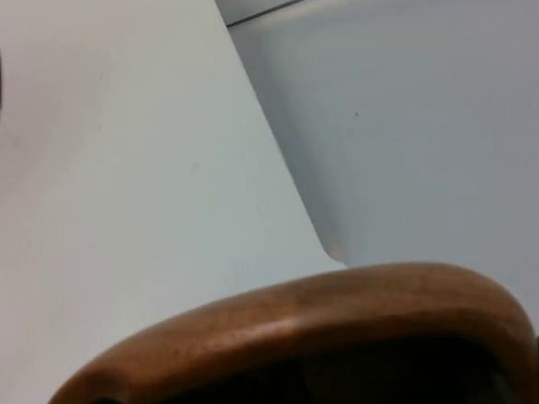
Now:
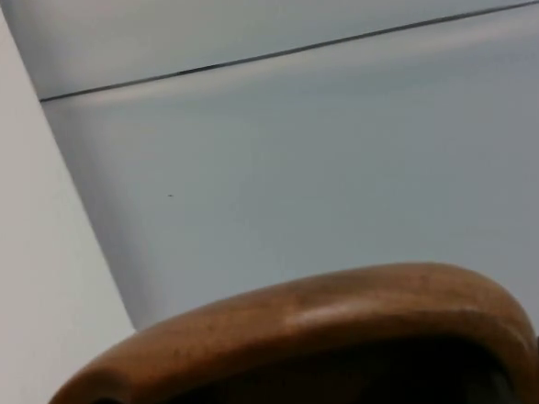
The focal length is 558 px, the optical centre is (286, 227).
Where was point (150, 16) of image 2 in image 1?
out of view
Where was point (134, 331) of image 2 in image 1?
[325, 254]
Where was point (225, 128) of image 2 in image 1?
[417, 30]
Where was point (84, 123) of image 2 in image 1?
[269, 45]
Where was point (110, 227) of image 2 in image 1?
[298, 151]
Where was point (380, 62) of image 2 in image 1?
out of view
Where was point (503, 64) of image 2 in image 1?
out of view
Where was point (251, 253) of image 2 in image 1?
[446, 172]
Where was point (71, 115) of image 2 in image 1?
[256, 38]
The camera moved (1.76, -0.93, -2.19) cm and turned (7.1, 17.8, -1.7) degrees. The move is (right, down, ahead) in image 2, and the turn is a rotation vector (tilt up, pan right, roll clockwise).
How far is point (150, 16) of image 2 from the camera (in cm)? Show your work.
In image 1: out of view, so can't triangulate
Estimated depth ≈ 47.2 cm
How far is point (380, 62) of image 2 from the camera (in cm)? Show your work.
In image 1: out of view, so can't triangulate
Estimated depth ≈ 43.9 cm
